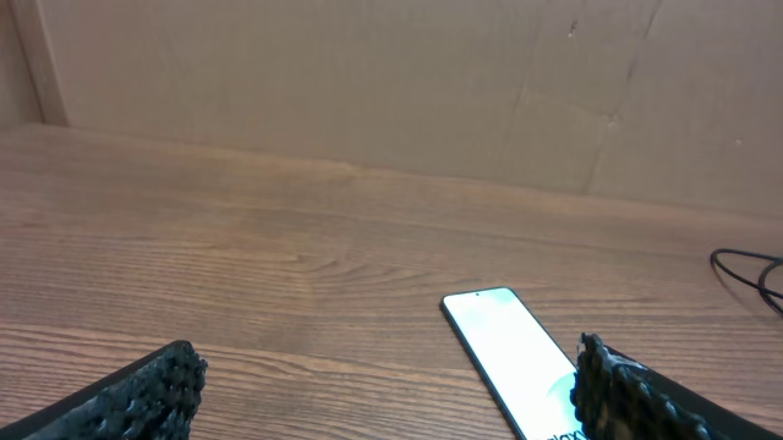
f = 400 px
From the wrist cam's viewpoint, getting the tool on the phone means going down.
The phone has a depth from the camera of 29.9 cm.
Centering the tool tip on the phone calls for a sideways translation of 10.2 cm right.
